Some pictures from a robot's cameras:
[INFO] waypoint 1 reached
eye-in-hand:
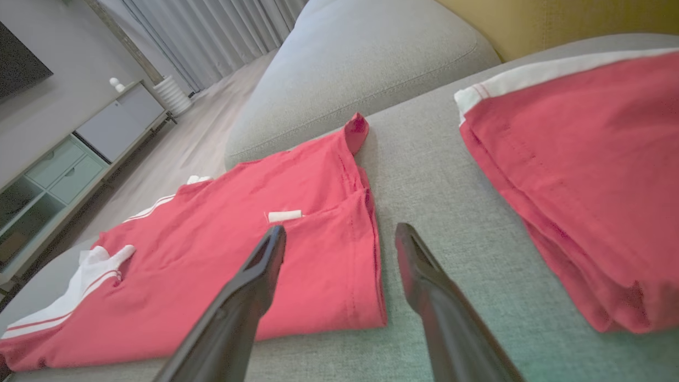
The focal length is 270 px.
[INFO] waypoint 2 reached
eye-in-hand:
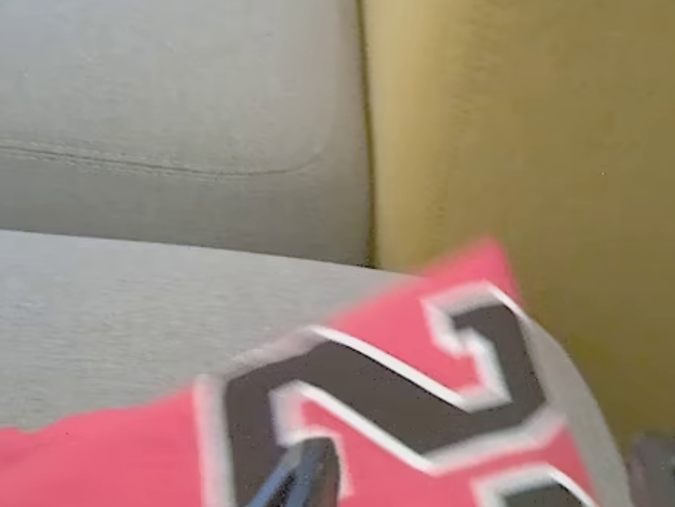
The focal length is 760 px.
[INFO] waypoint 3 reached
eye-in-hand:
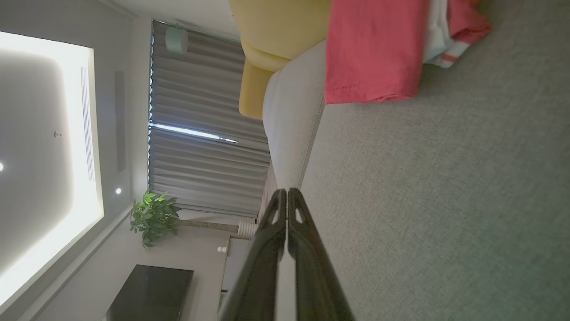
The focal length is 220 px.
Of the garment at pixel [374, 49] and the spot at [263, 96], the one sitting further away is the spot at [263, 96].
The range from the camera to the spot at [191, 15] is 2.214 metres.
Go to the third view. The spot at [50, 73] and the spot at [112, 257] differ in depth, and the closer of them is the spot at [50, 73].
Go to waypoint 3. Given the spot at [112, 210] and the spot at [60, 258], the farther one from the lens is the spot at [112, 210].
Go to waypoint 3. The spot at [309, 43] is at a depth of 0.811 metres.
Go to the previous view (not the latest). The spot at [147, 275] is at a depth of 0.398 metres.
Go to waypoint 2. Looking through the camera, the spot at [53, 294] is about 0.371 metres away.
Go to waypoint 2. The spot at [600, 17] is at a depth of 0.383 metres.
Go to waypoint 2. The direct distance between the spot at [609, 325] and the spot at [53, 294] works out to 0.329 metres.
